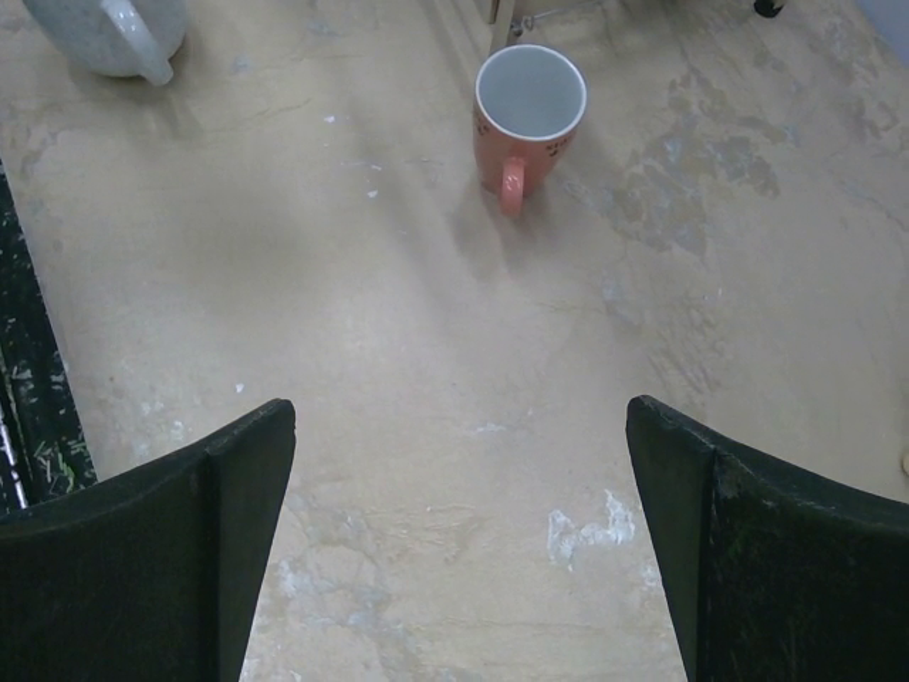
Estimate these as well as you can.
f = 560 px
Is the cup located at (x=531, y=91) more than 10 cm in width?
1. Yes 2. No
2
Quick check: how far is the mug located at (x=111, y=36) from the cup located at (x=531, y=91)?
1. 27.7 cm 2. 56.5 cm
1
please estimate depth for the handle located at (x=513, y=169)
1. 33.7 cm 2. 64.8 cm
1
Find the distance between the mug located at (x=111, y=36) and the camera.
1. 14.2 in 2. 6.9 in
1
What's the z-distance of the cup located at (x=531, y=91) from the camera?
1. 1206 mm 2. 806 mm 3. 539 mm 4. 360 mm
4
